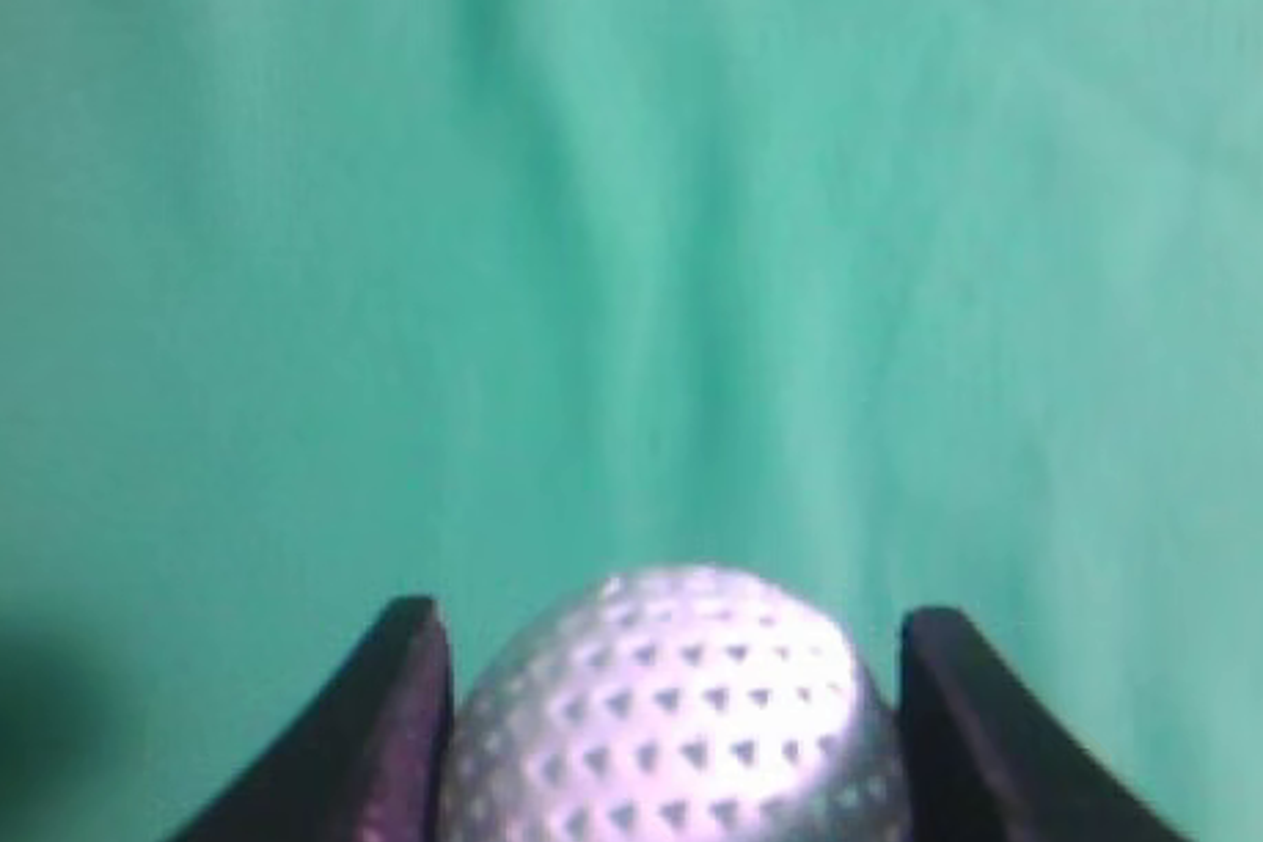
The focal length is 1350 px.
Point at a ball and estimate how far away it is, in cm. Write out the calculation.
Pixel: (675, 799)
Edges: (444, 792), (906, 792)
Size in the image = 906 - 444 = 462 px
Actual size: about 3.4 cm
Distance from the camera = focal length * actual size / size in the image = 1350 * 3.4 / 462 = 9.9 cm
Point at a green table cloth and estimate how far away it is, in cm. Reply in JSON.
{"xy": [887, 152], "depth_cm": 27.0}
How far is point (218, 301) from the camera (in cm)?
26.7
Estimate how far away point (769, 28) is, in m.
0.273
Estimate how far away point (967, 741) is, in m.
0.092
